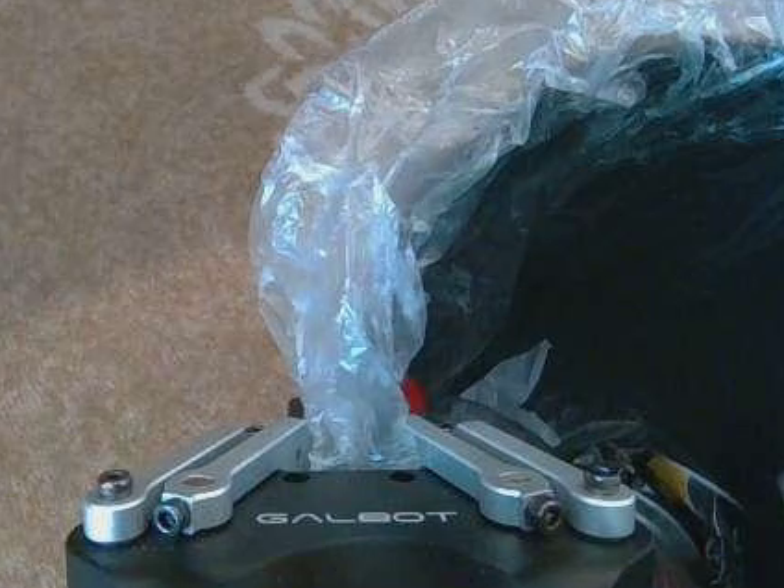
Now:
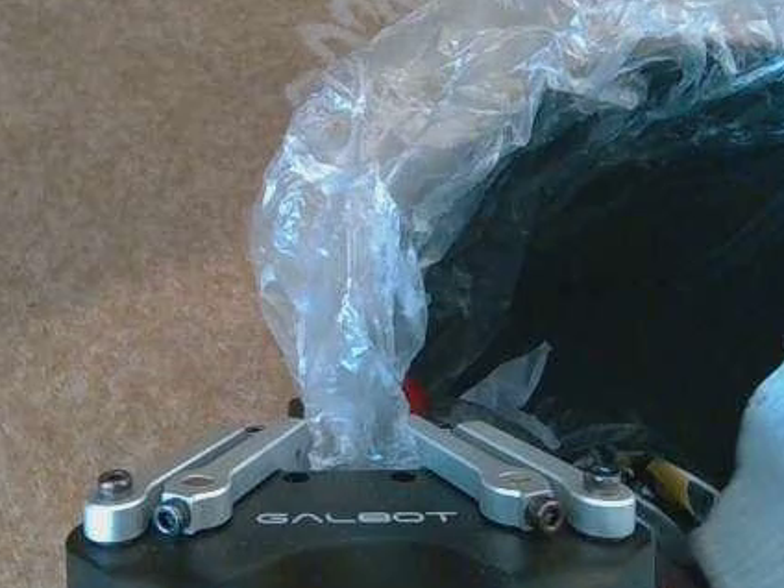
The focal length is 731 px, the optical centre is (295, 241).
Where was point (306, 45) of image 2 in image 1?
[266, 42]
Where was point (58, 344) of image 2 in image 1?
[10, 359]
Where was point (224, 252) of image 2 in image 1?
[183, 258]
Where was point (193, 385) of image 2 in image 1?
[151, 397]
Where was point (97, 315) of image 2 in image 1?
[50, 327]
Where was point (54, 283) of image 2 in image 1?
[6, 296]
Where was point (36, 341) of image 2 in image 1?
out of view
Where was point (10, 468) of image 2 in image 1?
out of view
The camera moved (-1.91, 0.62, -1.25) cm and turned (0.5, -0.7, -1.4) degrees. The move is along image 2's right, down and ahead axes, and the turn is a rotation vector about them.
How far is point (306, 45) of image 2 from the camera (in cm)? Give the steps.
In image 1: (266, 42)
Lens distortion: small
With the camera's turn undone = (266, 42) rotated by (-0.5, 0.7, 1.4) degrees = (280, 48)
Shift in x = 280 - 306 = -26 px
Pixels from centre = 280 - 295 = -15 px
Depth = (focal length * move right - pixels from centre * move ahead) / shift = (731 * (-1.91) - (-15) * (-1.25)) / (-26) = (-1396.21 - 18.75) / (-26) = -1414.96 / (-26) = 54.4 cm
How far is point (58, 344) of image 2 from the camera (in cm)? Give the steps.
In image 1: (10, 359)
Lens distortion: small
With the camera's turn undone = (10, 359) rotated by (-0.5, 0.7, 1.4) degrees = (17, 358)
Shift in x = 17 - 58 = -41 px
Pixels from centre = 17 - 295 = -278 px
Depth = (focal length * move right - pixels from centre * move ahead) / shift = (731 * (-1.91) - (-278) * (-1.25)) / (-41) = (-1396.21 - 347.5) / (-41) = -1743.71 / (-41) = 42.5 cm
